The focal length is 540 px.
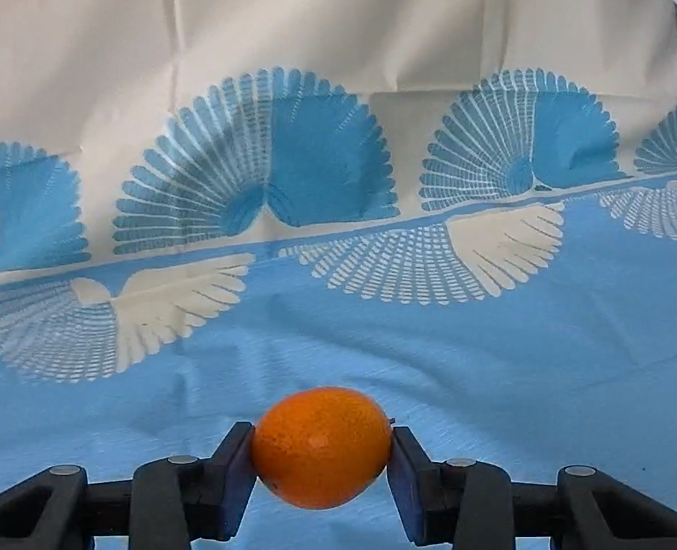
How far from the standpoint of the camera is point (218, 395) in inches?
13.75

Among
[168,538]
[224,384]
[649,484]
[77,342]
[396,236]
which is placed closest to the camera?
[168,538]

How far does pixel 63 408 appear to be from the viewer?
13.81 inches

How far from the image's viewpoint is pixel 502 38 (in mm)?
512

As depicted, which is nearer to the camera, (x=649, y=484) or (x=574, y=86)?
(x=649, y=484)

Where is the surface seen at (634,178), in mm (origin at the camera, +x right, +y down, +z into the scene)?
(346, -118, 559)

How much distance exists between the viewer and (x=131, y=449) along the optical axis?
31.4 cm

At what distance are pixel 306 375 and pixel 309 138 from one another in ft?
0.719

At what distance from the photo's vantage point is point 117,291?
0.458 m

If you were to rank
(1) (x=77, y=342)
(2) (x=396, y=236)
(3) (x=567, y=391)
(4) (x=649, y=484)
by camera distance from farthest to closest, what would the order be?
(2) (x=396, y=236) > (1) (x=77, y=342) > (3) (x=567, y=391) > (4) (x=649, y=484)

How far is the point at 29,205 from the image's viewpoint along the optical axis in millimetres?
455

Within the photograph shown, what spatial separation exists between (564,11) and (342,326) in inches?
17.02

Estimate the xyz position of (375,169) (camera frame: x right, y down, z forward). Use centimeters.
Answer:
(3.6, -10.1, 50.7)

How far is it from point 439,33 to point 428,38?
14 millimetres

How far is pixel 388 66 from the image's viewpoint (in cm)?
47.4

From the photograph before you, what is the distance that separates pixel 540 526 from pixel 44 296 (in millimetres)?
480

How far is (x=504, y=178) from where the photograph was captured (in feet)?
1.820

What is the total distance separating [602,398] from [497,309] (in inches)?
4.40

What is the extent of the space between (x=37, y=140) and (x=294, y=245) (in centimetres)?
27.0

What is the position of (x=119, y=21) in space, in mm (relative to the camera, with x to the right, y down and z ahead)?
(-200, -239, 434)

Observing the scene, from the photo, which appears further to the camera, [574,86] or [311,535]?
[574,86]

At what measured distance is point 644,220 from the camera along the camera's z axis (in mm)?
475

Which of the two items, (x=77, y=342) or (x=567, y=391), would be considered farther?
(x=77, y=342)
